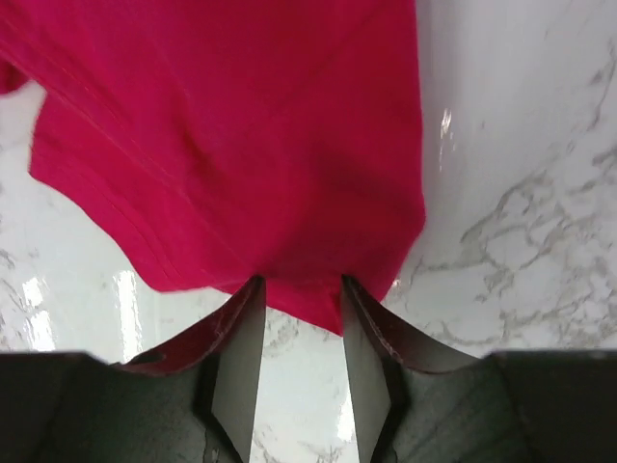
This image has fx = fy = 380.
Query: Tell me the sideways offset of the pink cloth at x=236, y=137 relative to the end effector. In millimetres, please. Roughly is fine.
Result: left by 21 mm
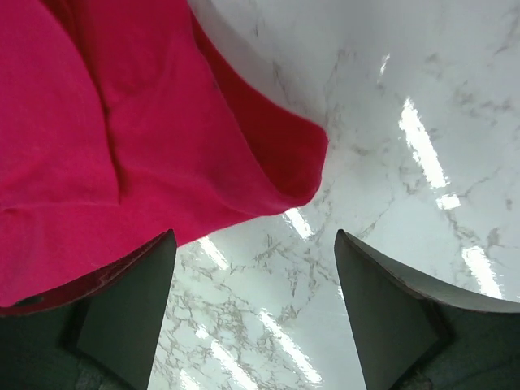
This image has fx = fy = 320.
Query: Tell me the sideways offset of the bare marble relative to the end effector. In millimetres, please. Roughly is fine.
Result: right by 72 mm
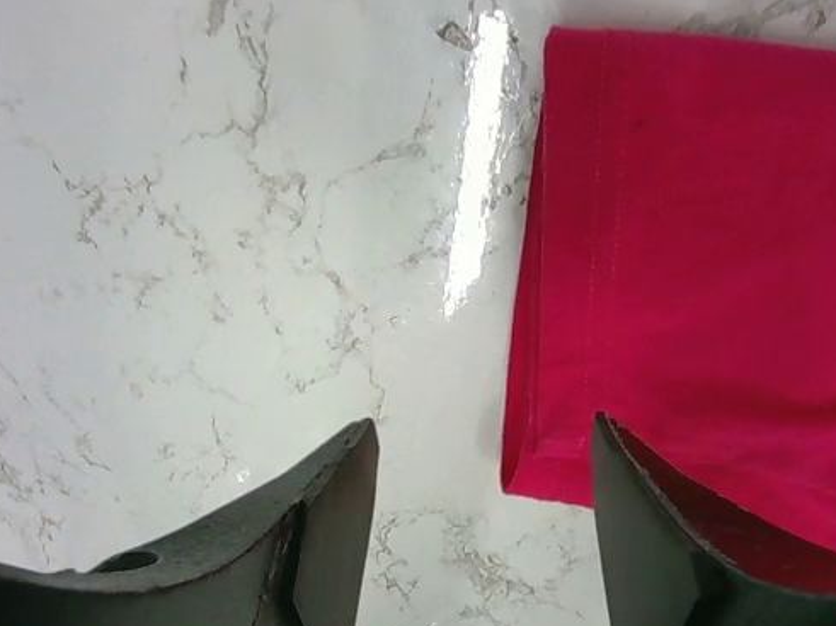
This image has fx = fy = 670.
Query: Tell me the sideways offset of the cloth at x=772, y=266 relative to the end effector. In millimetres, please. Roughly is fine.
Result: right by 84 mm
